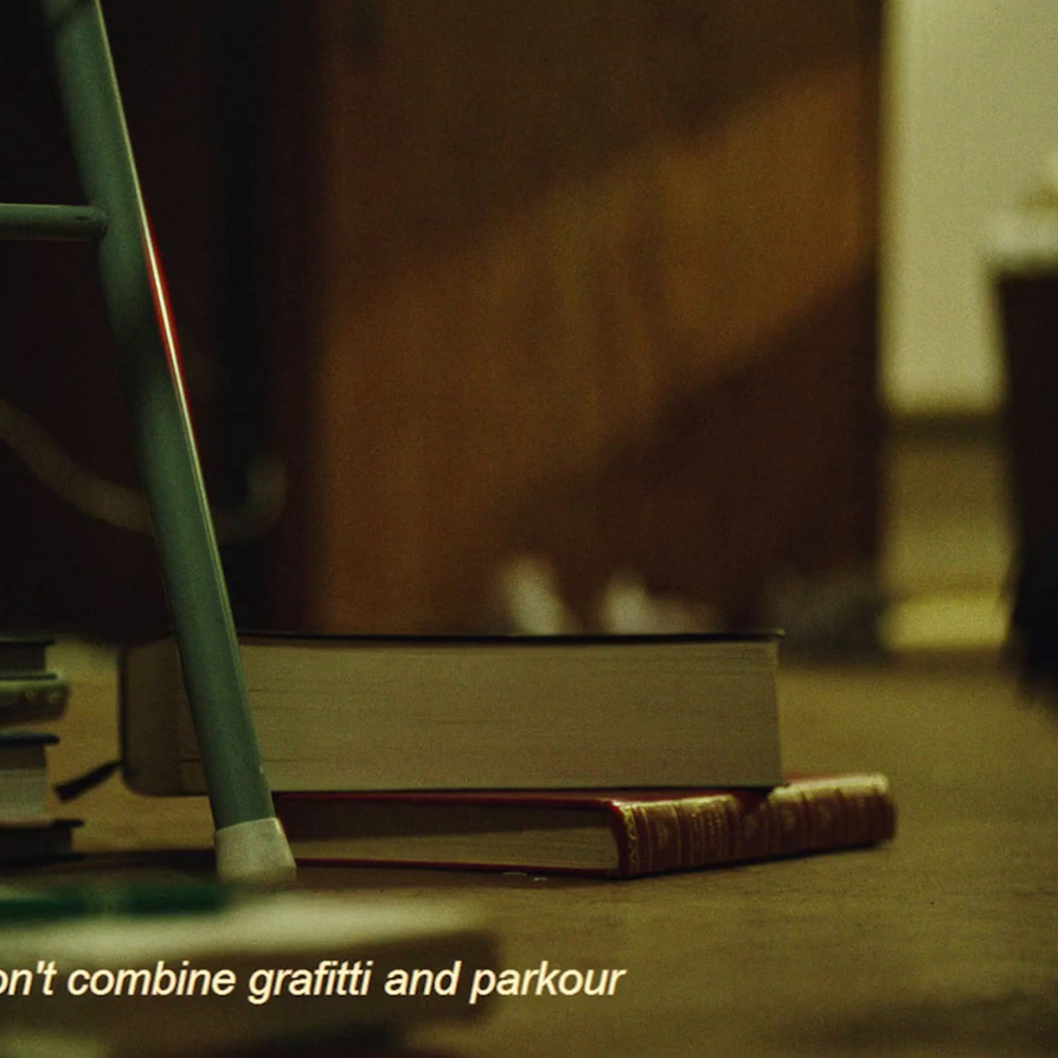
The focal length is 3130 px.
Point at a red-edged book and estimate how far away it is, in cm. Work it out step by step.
Pixel: (590, 825)
Edge pixels: (289, 831), (892, 820)
Span in the image = √((892 − 289)² + (831 − 820)²) = 603 px
Physical span ≈ 20.0 cm
Distance = focal length × physical span ÷ span in the image = 3130 × 20.0 ÷ 603 = 103.8 cm
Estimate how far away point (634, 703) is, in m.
1.034
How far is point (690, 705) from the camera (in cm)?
103.8
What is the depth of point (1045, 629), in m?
0.876
